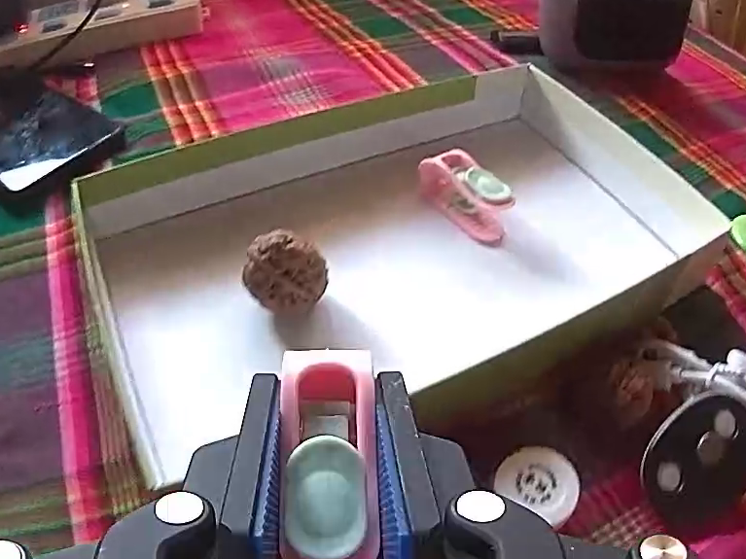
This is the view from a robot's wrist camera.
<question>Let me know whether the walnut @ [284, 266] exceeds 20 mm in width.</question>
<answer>Yes</answer>
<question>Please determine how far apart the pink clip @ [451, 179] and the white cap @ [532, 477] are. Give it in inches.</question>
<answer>About 5.4 in</answer>
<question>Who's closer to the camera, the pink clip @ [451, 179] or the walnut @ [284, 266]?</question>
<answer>The walnut</answer>
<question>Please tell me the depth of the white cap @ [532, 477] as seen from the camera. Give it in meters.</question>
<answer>About 0.160 m</answer>
